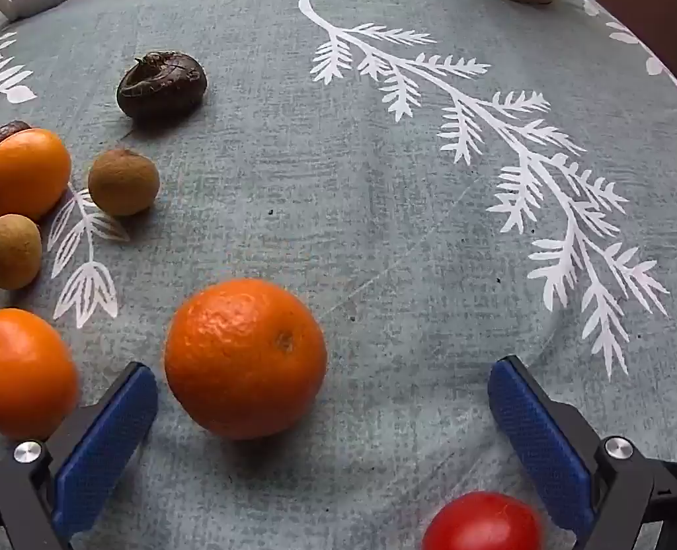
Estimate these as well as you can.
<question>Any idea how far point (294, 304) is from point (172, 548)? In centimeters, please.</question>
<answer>7.4 cm.</answer>
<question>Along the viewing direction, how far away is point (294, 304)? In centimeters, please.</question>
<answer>9.6 cm.</answer>
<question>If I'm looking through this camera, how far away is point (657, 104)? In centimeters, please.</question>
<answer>18.7 cm.</answer>
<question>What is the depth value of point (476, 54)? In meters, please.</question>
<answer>0.200 m.</answer>
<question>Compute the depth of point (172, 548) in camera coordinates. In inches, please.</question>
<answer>3.3 in.</answer>
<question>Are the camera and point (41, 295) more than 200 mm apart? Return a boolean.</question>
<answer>False</answer>
